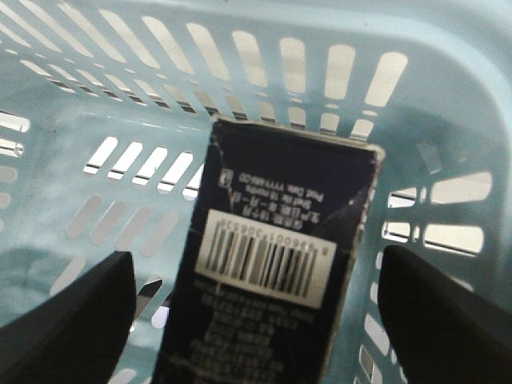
What distance along the pointing axis separates the jaws from the light blue slotted plastic basket (centimetres)? Reply in plain English.
Roughly 11.6cm.
In this wrist-cam shot, is the light blue slotted plastic basket on the left or the right side of the fingers? Reply in plain English.
Left, no doubt.
